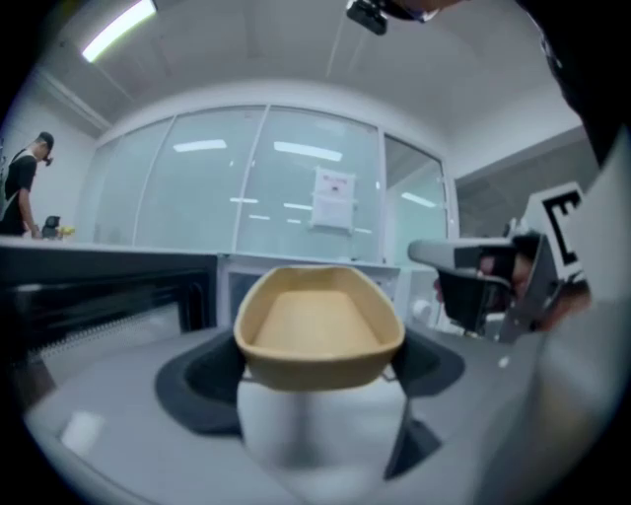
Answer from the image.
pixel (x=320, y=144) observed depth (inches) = 43.2
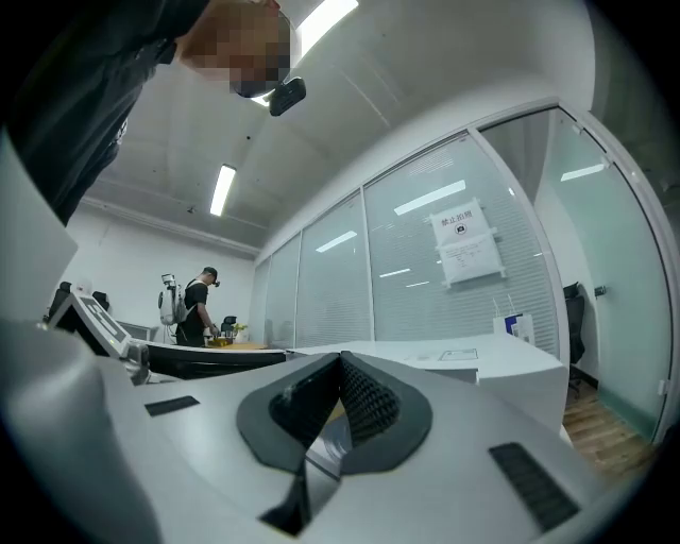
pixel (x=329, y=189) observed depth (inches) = 77.9
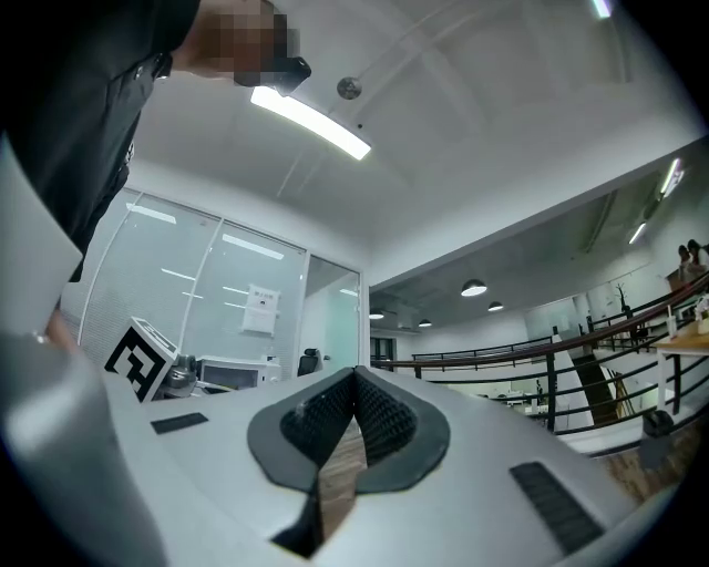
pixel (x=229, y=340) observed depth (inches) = 51.8
